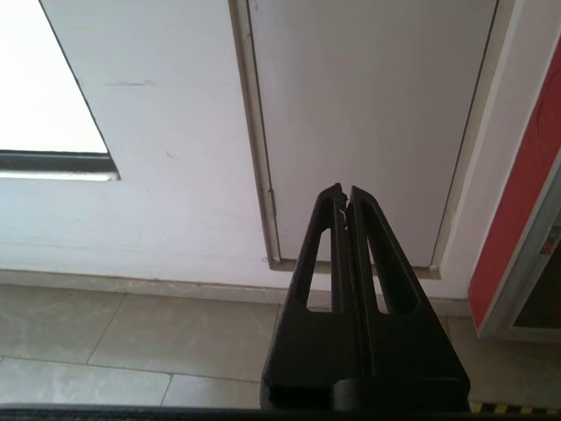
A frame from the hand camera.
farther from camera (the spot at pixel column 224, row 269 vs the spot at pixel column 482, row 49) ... the spot at pixel column 224, row 269
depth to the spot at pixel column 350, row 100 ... 90 cm
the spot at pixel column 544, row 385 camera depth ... 108 cm
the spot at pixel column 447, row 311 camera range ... 128 cm
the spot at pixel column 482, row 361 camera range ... 116 cm
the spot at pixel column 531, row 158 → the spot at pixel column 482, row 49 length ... 26 cm
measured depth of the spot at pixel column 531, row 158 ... 79 cm
